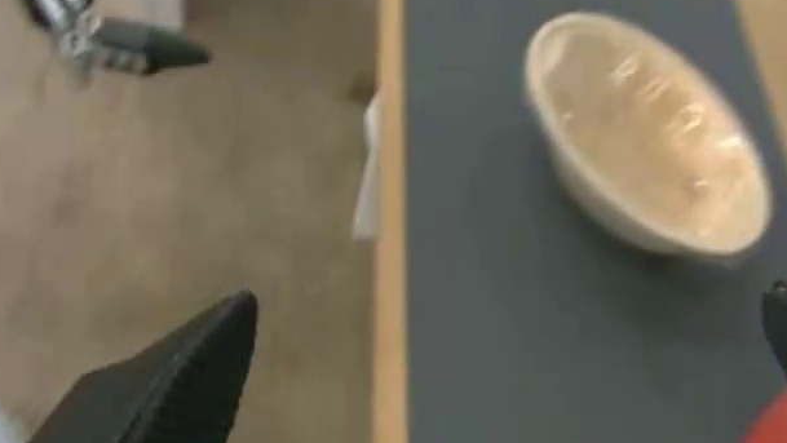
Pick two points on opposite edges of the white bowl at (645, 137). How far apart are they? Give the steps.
Physical size: about 14.4 cm
Edges: (579, 204), (705, 78)
Apparent size = sqrt((705 - 579)^2 + (204 - 78)^2) = 178 px
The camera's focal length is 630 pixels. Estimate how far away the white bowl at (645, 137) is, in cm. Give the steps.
Depth = focal length * physical size / apparent size = 630 * 14.4 / 178 = 51.0 cm
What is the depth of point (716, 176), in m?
0.530
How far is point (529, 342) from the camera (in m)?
0.471
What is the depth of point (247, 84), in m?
1.532
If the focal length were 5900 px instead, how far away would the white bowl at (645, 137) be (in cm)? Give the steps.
Depth = focal length * physical size / apparent size = 5900 * 14.4 / 178 = 477.3 cm
